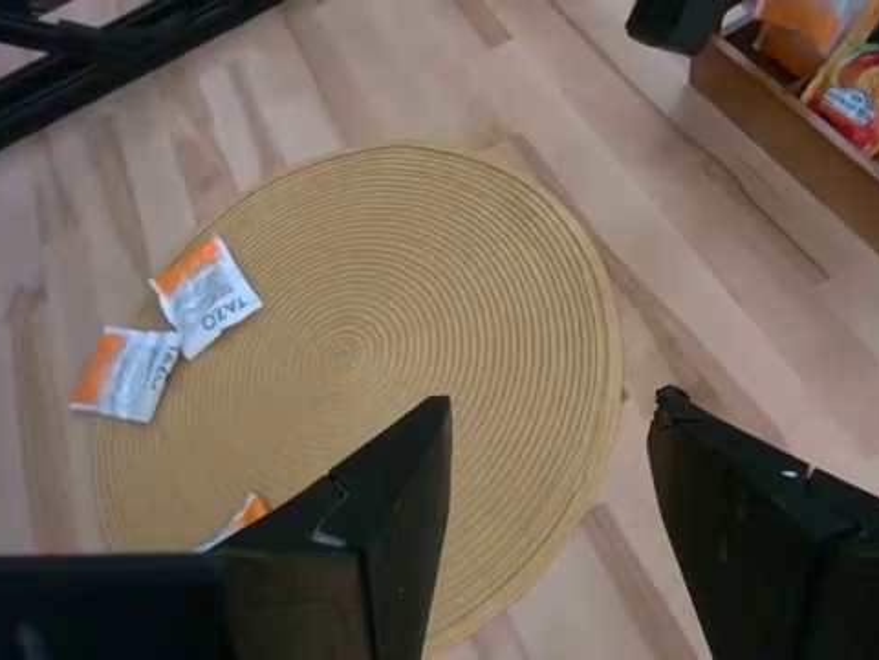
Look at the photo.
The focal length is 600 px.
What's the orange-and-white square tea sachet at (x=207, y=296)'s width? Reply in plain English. 2.5in, roughly.
